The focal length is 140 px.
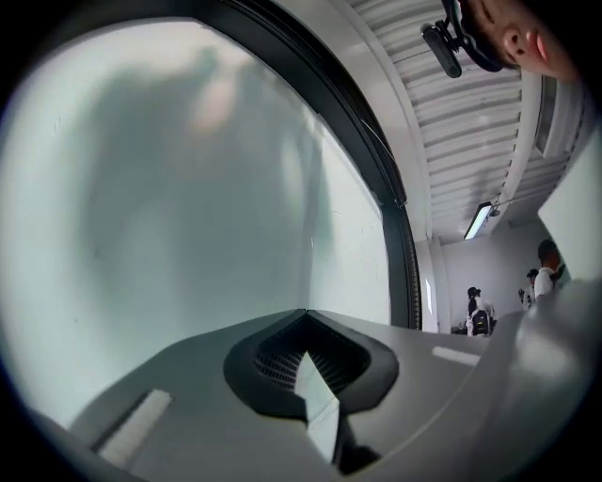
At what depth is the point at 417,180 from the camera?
128.4 centimetres

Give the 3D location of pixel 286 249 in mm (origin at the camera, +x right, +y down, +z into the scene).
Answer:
(-15, 10, 136)

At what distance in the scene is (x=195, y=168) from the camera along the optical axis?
8.5cm

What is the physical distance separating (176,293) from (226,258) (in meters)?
0.040

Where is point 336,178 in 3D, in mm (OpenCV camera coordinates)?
(66, -117, 255)

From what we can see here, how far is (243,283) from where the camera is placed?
3.90 inches

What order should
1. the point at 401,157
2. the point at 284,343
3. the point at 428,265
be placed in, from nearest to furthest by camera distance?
the point at 284,343 → the point at 401,157 → the point at 428,265

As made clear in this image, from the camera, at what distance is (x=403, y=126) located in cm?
83.2

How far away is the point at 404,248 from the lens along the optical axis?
0.415 meters

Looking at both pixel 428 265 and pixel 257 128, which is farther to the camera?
pixel 428 265

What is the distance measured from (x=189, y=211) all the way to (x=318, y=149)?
0.229 metres

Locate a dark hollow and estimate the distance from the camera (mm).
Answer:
[273,359], 67 mm

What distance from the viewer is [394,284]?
393mm

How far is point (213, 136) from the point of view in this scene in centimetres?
9.8

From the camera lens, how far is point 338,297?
0.604ft

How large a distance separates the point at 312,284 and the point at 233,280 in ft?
0.285

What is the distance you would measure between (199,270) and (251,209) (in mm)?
64

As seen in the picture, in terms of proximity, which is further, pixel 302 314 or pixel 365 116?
pixel 365 116
